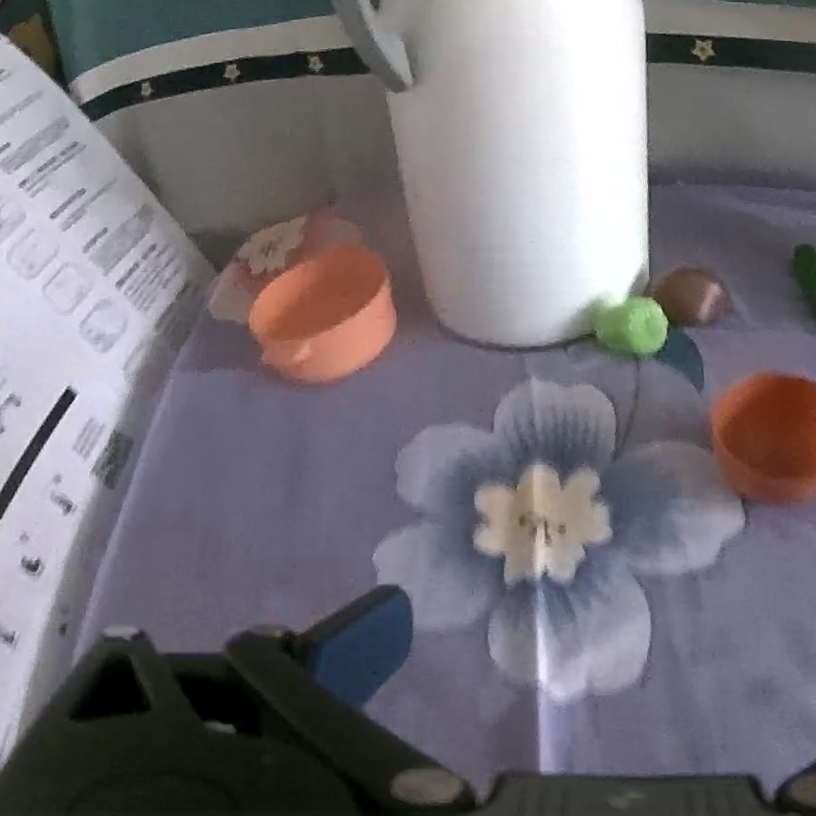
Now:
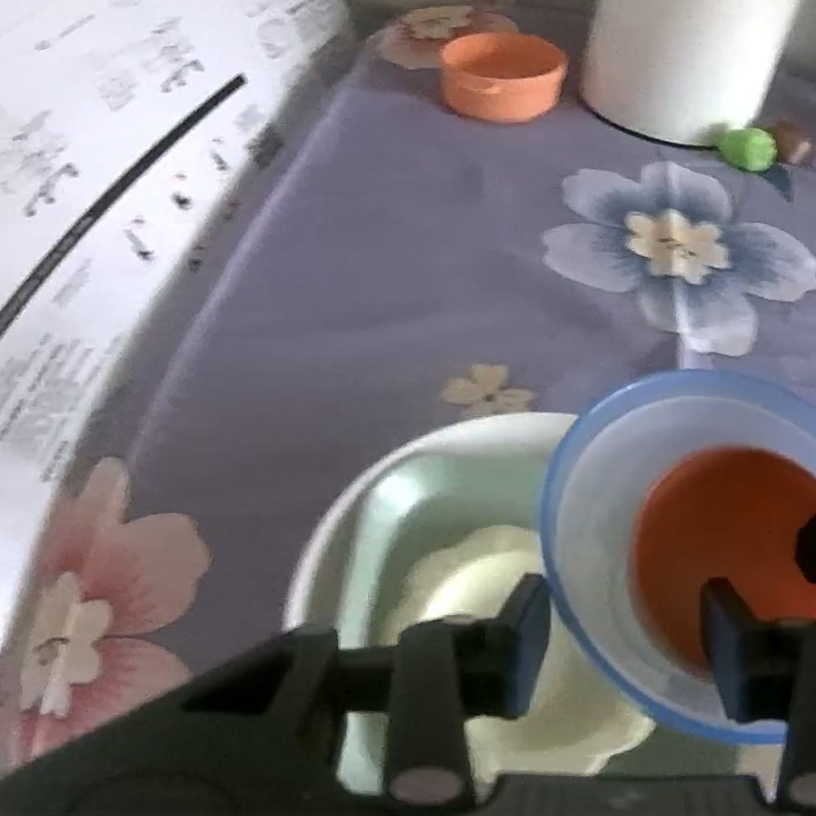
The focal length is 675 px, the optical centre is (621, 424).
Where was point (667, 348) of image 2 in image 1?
[523, 711]
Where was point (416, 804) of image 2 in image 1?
on the gripper
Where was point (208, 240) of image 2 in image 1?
[70, 598]
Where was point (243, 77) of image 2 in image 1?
[71, 391]
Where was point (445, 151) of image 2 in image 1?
[270, 445]
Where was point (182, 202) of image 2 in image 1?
[32, 566]
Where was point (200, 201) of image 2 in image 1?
[52, 557]
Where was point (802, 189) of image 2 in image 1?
[717, 359]
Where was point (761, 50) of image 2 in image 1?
[612, 192]
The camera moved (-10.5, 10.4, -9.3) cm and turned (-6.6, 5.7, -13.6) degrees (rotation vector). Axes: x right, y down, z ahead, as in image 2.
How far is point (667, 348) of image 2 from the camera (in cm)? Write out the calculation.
Match in image 1: (523, 711)
Lens distortion: too large to triangulate
Depth ≈ 33.8 cm
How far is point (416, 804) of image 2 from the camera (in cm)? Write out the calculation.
Match in image 1: it moves with the camera, so can't triangulate
Depth ≈ 5.8 cm
